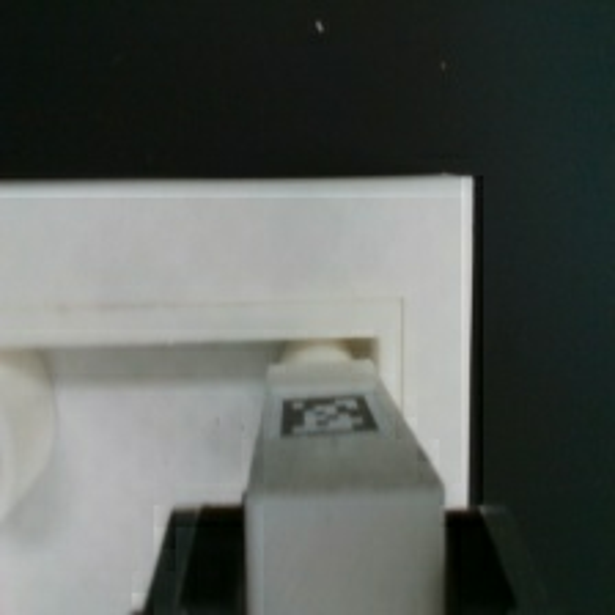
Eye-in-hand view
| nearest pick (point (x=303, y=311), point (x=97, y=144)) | point (x=303, y=311) |
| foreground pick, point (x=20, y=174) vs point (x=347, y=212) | point (x=347, y=212) |
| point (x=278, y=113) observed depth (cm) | 15.3 |
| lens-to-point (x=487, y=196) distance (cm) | 15.6 |
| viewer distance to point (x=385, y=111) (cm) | 15.3 |
